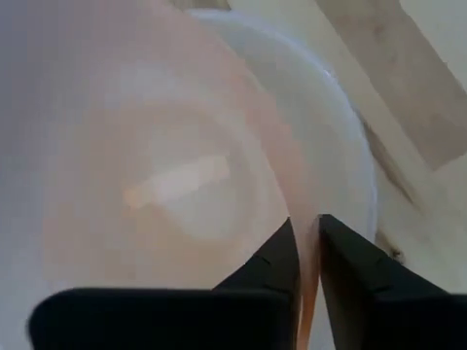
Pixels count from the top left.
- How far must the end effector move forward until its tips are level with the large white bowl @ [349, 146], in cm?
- 11.4 cm
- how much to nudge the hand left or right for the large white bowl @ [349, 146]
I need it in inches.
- 1.5 in to the right
